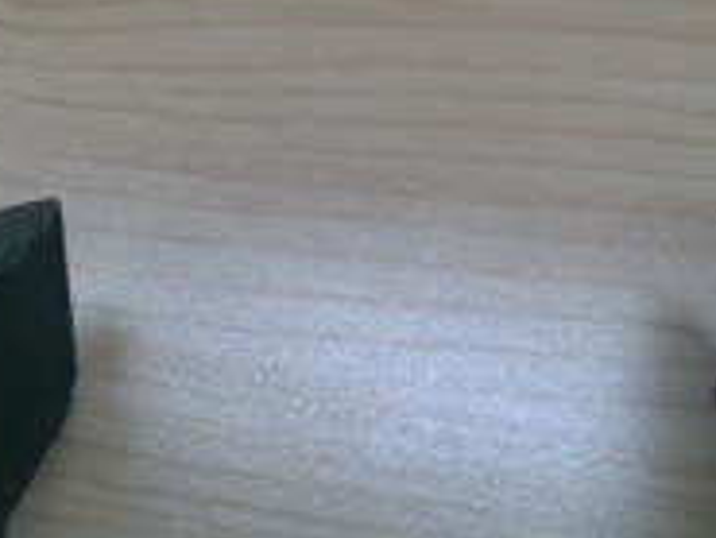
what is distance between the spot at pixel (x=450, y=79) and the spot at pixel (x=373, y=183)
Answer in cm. 2.1 centimeters
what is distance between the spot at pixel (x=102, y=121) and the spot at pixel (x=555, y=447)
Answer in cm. 7.5 centimeters
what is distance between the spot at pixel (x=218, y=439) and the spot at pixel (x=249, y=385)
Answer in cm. 0.7 centimeters
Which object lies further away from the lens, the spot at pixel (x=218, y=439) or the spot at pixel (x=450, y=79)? The spot at pixel (x=450, y=79)
